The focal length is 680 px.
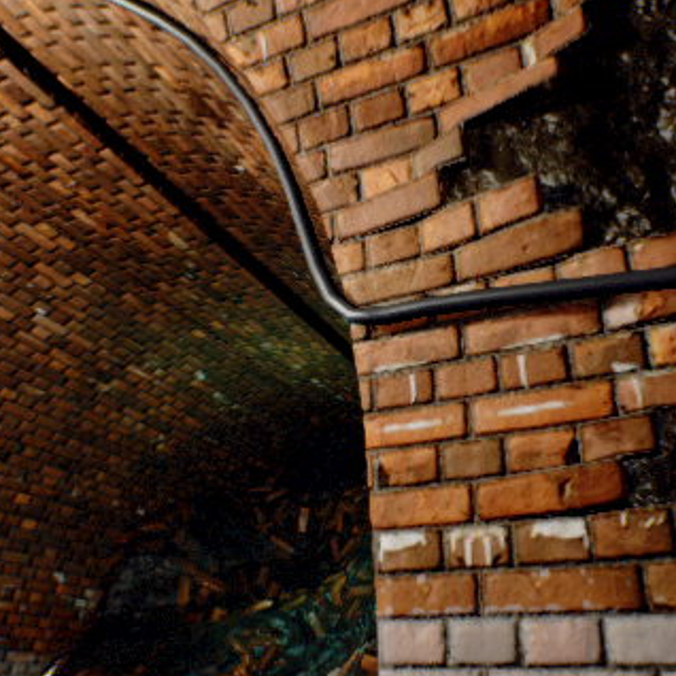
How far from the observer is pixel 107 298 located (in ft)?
17.2

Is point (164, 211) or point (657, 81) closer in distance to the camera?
point (657, 81)

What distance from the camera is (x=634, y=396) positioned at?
132cm

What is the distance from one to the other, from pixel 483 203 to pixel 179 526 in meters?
5.92

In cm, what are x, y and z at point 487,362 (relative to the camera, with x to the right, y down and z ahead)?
(34, 6, 151)

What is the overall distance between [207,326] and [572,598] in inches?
180

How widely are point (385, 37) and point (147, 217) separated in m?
2.82

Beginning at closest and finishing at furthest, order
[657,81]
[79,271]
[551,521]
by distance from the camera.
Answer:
1. [551,521]
2. [657,81]
3. [79,271]

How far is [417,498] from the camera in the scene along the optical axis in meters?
1.48

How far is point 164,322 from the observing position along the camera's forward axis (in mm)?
5595

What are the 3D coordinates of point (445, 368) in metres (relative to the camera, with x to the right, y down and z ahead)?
(0.25, 0.08, 1.56)

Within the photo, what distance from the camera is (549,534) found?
1.32 m

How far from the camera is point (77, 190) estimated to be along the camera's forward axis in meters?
4.10

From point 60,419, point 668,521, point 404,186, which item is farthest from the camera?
point 60,419

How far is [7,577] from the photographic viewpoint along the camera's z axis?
5.61 meters

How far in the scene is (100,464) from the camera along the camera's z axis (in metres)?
6.22

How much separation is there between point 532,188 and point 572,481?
2.15 feet

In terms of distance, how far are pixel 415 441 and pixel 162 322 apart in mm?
4365

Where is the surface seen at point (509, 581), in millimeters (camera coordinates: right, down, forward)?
(346, 490, 1319)

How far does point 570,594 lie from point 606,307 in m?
0.59

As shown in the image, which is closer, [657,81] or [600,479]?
[600,479]

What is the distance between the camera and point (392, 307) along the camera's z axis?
5.25 feet

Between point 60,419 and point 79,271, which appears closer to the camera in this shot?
point 79,271
